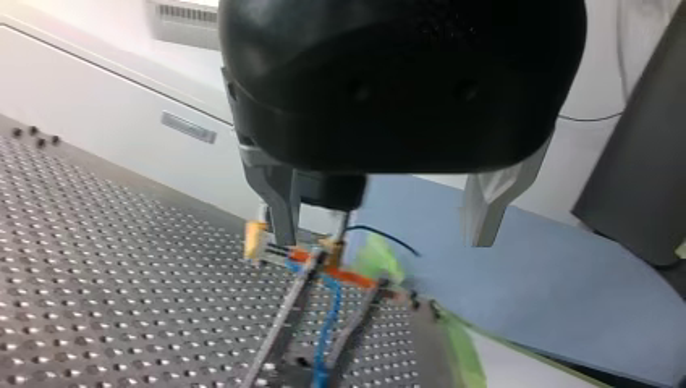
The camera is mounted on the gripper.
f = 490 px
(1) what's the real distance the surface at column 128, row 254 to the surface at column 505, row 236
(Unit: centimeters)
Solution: 72.4
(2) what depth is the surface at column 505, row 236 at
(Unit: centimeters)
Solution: 96.3
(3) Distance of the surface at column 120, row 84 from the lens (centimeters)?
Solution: 105.9
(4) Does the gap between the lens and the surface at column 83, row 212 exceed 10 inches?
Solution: Yes.
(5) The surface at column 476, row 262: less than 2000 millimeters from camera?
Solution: Yes.
